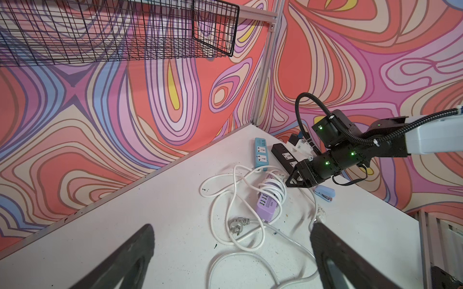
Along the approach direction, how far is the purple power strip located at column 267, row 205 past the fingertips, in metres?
about 0.257 metres

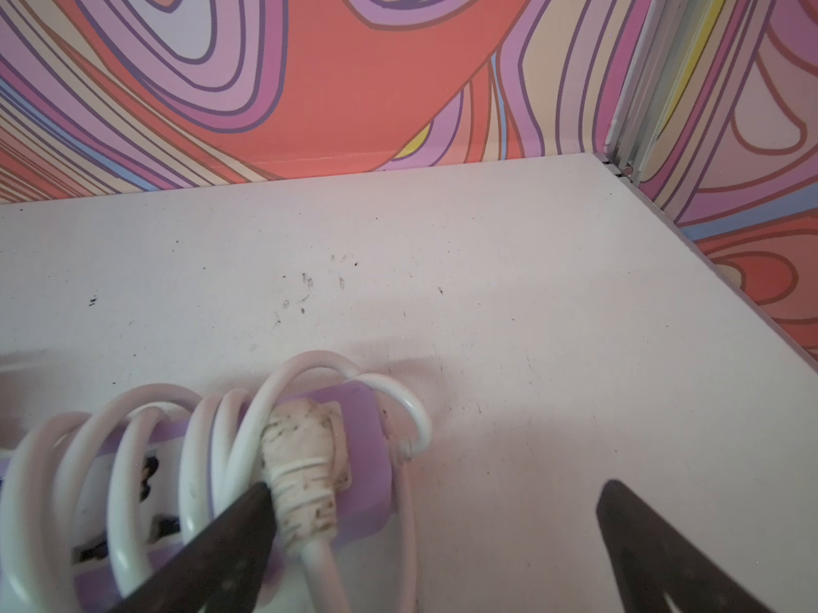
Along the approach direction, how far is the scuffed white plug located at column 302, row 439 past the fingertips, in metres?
about 0.009 metres

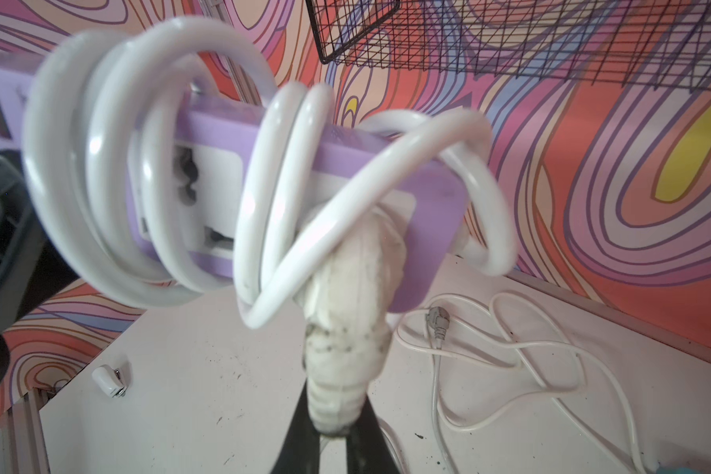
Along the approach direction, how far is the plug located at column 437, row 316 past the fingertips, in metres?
about 0.279 metres

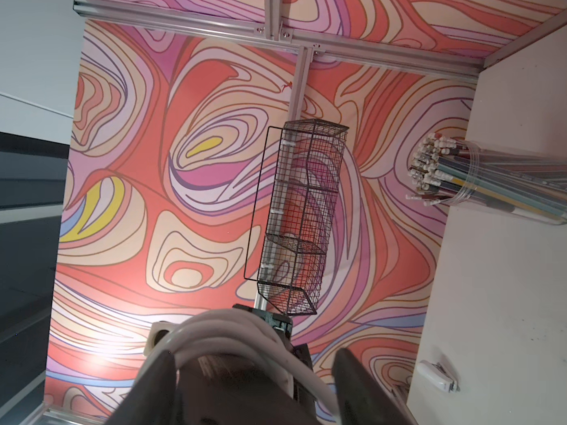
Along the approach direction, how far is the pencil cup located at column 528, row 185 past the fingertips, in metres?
about 0.256 metres

